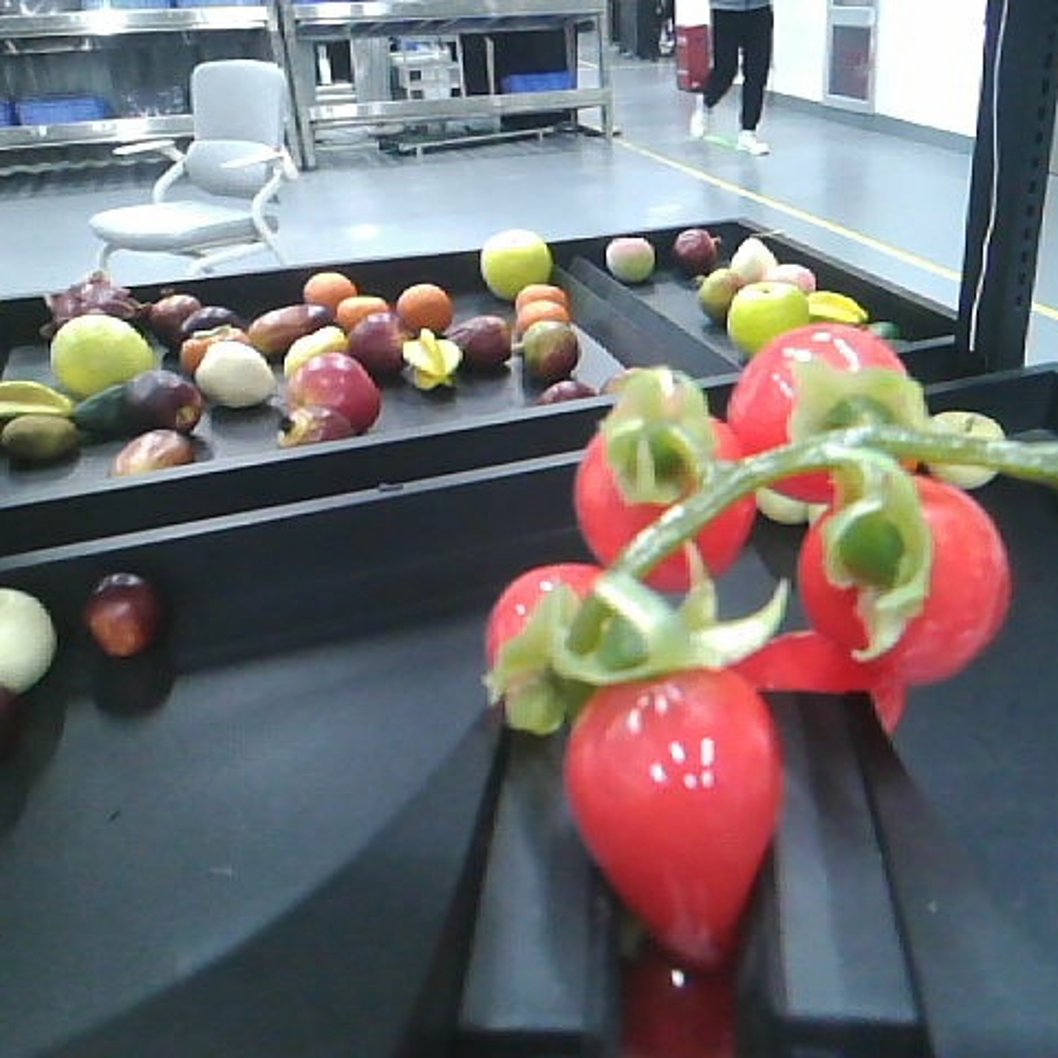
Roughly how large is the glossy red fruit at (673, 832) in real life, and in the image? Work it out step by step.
True size ≈ 2.2 cm
Opposite edges: (673, 675), (673, 953)
Size in pixels = 953 − 675 = 278 px
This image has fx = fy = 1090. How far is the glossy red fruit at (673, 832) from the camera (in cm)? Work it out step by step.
Distance = focal length × true size ÷ size in pixels = 1090 × 2.2 ÷ 278 = 8.6 cm
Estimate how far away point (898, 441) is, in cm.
11.7
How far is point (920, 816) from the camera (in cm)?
9.6
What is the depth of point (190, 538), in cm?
91.8
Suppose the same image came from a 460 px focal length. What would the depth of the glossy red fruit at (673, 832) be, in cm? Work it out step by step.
Distance = focal length × true size ÷ size in pixels = 460 × 2.2 ÷ 278 = 3.6 cm
